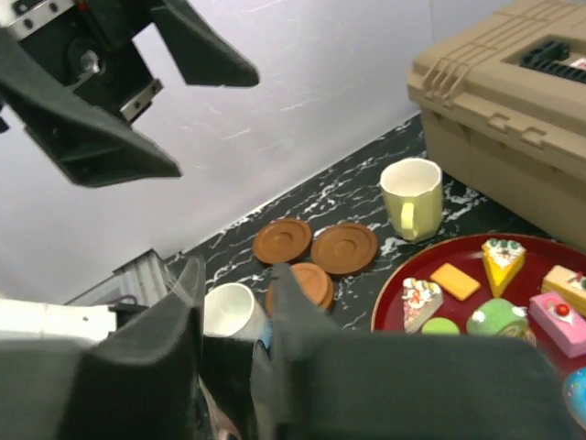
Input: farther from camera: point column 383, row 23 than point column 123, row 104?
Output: Yes.
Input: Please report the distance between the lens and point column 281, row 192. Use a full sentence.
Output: Point column 281, row 192 has a depth from the camera of 892 millimeters.
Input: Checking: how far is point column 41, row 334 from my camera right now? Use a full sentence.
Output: The distance between the camera and point column 41, row 334 comes out to 428 millimeters.
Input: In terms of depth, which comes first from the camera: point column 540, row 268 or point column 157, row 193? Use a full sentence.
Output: Of point column 540, row 268 and point column 157, row 193, the lower depth value goes to point column 540, row 268.
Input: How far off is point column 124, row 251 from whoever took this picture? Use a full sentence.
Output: The distance from the camera to point column 124, row 251 is 792 millimeters.
